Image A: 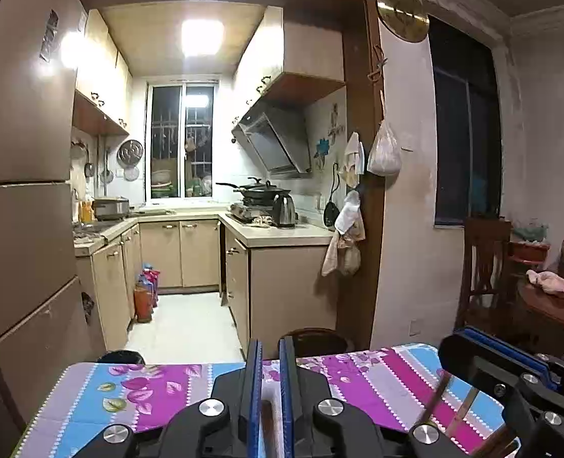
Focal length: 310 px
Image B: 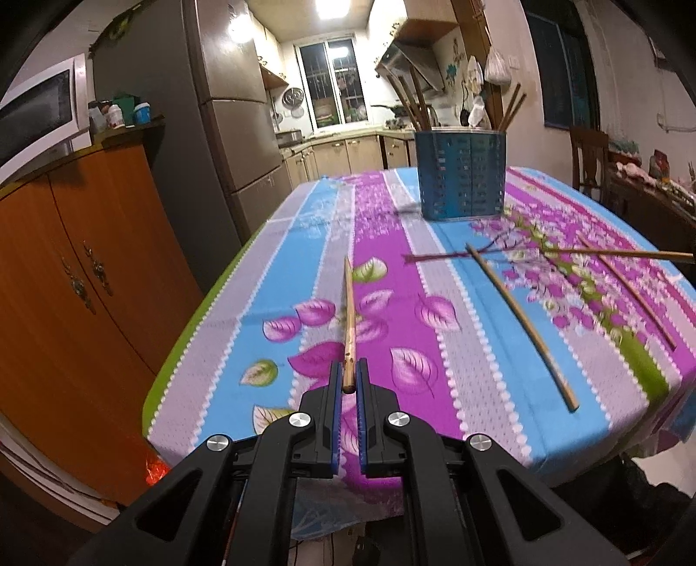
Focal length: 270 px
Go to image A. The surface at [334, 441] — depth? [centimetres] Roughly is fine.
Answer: About 6 centimetres.
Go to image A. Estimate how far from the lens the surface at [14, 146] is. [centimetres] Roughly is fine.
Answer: About 55 centimetres from the camera.
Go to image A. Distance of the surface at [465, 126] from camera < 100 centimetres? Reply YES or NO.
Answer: NO.
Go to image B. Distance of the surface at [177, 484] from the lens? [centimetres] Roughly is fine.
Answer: About 4 centimetres.
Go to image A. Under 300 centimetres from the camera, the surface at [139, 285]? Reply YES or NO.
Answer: YES.
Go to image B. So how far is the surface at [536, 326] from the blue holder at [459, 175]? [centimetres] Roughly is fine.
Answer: roughly 25 centimetres
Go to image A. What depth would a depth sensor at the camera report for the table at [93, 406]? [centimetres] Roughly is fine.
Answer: Approximately 37 centimetres.
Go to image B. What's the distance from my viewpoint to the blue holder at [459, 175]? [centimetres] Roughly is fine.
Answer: I'd estimate 34 centimetres.
